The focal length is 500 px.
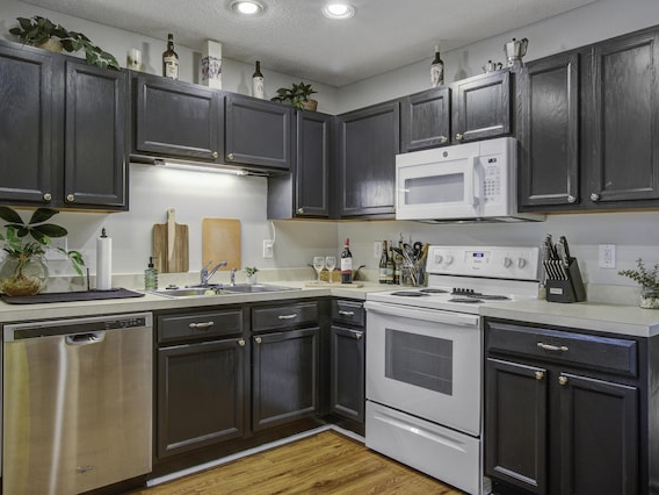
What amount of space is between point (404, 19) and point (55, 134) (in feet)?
6.39

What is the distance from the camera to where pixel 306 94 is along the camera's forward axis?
11.7 ft

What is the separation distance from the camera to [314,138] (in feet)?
11.5

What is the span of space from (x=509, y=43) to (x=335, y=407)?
2.36m

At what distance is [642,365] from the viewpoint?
6.09ft

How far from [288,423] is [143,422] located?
917mm

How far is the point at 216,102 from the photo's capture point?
3043 millimetres

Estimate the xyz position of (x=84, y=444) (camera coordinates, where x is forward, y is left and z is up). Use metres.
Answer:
(2.29, 1.11, -0.89)

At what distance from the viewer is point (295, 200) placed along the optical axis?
11.3 ft

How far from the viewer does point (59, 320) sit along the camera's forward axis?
2.22 meters

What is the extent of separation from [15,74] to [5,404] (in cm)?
149

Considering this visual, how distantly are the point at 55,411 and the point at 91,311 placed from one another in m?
0.45

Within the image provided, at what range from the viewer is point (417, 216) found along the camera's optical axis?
3.02 metres

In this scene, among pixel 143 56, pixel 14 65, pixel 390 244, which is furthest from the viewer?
pixel 390 244

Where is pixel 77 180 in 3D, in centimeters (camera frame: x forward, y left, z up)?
(257, 128, 34)

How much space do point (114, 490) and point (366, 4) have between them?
2740 millimetres

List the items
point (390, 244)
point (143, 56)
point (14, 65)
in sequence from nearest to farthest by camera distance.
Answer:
point (14, 65)
point (143, 56)
point (390, 244)

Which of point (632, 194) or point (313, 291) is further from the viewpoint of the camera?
point (313, 291)

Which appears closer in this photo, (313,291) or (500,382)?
(500,382)

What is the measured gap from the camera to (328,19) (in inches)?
112

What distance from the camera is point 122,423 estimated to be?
2395 mm

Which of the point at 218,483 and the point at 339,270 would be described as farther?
the point at 339,270

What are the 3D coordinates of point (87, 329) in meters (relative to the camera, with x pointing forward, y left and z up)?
(2.28, 1.09, -0.37)
